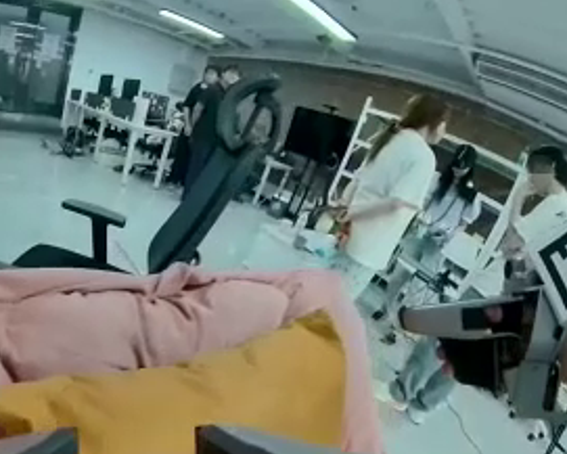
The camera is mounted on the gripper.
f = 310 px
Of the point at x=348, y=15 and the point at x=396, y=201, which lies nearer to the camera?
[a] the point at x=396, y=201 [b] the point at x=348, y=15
a
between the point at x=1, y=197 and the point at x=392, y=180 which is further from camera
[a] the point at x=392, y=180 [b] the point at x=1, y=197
b
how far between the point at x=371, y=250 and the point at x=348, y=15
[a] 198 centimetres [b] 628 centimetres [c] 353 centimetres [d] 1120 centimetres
c
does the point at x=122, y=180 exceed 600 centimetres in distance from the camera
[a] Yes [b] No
b
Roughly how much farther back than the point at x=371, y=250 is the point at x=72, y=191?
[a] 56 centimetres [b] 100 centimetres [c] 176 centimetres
b
